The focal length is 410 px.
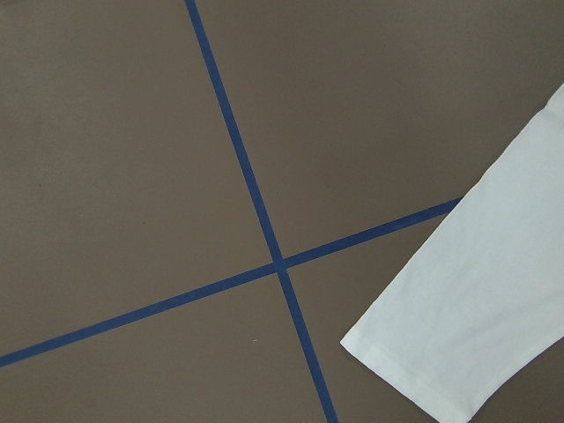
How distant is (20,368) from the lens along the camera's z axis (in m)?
0.402

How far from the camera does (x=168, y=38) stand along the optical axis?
426 millimetres

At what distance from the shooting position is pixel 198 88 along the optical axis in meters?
0.418

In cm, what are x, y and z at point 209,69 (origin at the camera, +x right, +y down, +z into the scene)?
(-7.5, -14.8, 41.9)

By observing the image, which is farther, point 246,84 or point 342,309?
point 246,84

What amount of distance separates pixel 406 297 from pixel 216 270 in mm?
183

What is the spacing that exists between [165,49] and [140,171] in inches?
5.11

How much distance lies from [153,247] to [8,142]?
19.3cm

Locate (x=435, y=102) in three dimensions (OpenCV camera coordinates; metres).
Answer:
(0.150, -0.109, 0.400)

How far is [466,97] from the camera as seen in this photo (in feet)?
1.308

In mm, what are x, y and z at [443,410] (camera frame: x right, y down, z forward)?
(145, 177, 369)

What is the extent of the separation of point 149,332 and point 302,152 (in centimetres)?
23.0

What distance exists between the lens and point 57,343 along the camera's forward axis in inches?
15.82

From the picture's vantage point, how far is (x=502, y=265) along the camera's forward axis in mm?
380

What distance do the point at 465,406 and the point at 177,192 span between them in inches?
13.19

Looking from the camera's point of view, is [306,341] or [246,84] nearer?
[306,341]

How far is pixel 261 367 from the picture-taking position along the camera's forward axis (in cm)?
38.6

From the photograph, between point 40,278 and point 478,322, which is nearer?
point 478,322

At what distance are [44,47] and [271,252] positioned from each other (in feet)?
1.072

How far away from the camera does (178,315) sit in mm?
397

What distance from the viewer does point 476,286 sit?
1.245 ft
